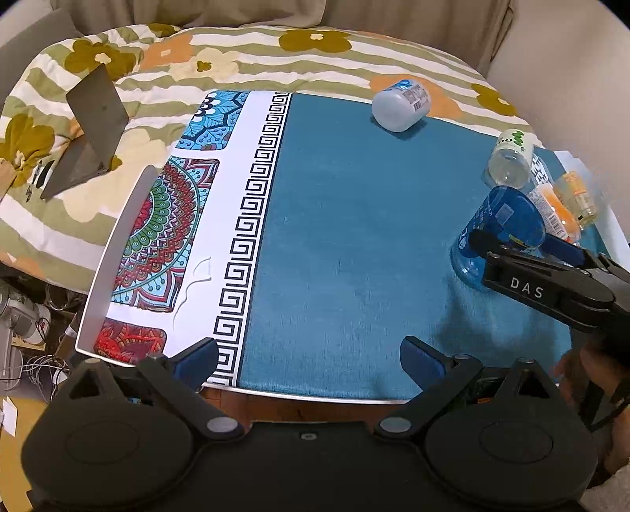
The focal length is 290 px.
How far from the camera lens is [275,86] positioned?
701mm

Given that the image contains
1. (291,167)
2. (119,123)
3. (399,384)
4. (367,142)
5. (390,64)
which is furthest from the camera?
(390,64)

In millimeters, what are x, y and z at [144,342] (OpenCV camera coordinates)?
(-134, 56, 207)

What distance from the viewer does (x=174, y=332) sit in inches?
8.56

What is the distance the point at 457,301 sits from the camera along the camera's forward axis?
0.832 feet

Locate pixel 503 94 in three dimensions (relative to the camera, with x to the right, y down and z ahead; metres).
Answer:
(0.920, -0.852, 0.973)

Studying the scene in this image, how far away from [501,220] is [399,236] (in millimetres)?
110

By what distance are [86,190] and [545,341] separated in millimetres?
834

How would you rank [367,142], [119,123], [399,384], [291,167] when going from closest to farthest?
[399,384]
[291,167]
[367,142]
[119,123]

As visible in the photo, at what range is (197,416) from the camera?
0.205ft

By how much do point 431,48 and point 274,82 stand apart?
85.6cm

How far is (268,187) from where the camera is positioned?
0.961 ft

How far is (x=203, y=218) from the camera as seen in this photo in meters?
0.270

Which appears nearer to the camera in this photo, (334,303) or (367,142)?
(334,303)

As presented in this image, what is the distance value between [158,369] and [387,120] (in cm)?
37.3

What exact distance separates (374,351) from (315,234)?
0.390 ft

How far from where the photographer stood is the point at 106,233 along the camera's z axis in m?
0.502

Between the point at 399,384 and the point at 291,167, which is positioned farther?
the point at 291,167

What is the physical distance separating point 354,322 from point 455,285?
0.111m

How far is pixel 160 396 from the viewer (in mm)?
71

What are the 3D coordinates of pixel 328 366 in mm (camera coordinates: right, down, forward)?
(14, 72, 221)

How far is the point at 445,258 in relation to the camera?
0.897ft

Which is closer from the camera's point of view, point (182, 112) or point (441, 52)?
point (182, 112)
